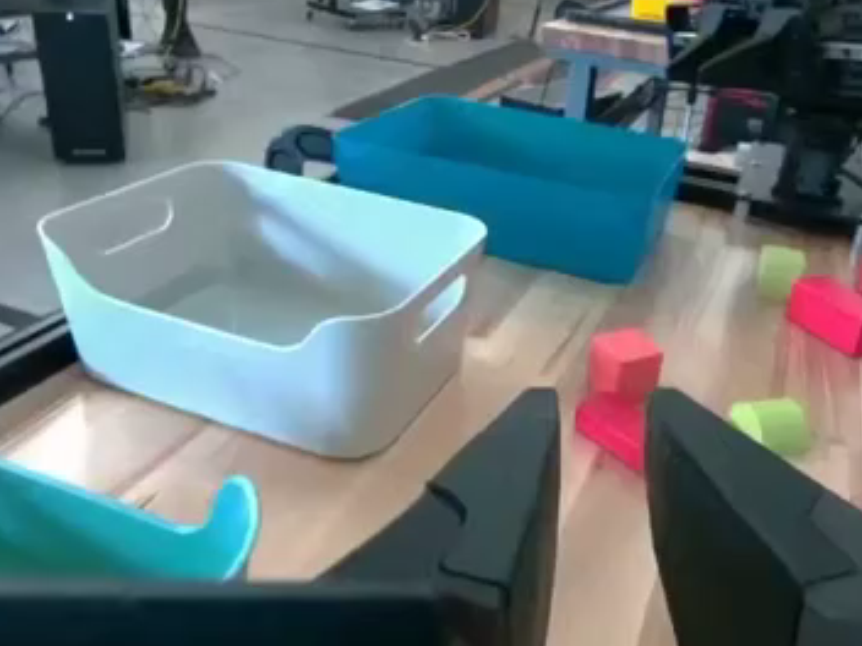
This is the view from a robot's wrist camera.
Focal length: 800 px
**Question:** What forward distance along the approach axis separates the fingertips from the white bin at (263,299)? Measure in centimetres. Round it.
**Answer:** The white bin at (263,299) is 36 centimetres ahead.

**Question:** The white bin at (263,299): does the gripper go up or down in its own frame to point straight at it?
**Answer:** The gripper should go down.

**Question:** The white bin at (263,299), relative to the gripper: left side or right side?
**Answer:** left

